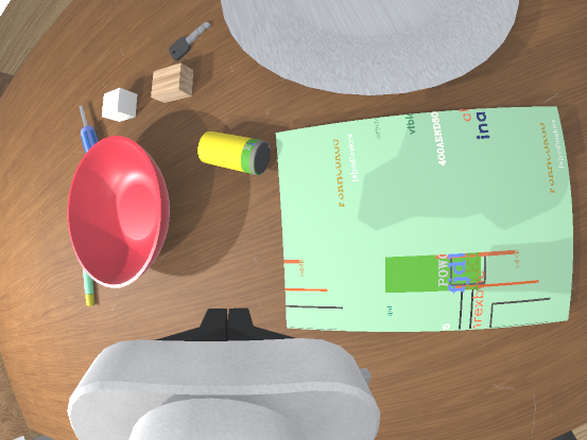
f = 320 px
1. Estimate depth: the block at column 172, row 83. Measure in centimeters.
It's about 25.0cm away.
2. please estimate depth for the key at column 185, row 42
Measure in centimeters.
Around 26.5cm.
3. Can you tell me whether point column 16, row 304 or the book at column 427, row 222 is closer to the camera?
The book at column 427, row 222 is nearer the lens.
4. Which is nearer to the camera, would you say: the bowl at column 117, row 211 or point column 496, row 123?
Pretty sure it's point column 496, row 123.
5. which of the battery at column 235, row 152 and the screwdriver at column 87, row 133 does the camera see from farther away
The screwdriver is further away.
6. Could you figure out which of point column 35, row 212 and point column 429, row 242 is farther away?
My answer is point column 35, row 212.
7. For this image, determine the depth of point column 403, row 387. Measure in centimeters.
I'd estimate 20.8cm.
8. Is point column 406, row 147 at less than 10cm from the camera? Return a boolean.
False
